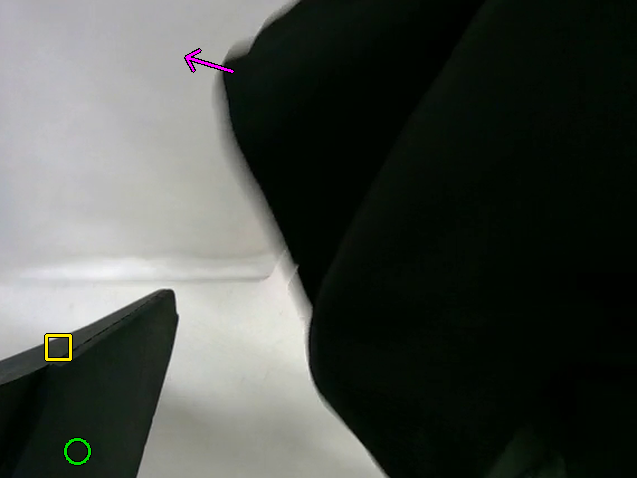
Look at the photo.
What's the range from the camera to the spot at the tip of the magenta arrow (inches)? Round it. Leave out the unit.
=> 8
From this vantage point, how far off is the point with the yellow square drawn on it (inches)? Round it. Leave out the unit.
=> 4
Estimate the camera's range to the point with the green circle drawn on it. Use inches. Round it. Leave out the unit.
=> 3
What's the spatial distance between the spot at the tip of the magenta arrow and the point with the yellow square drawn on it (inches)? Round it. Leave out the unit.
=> 6
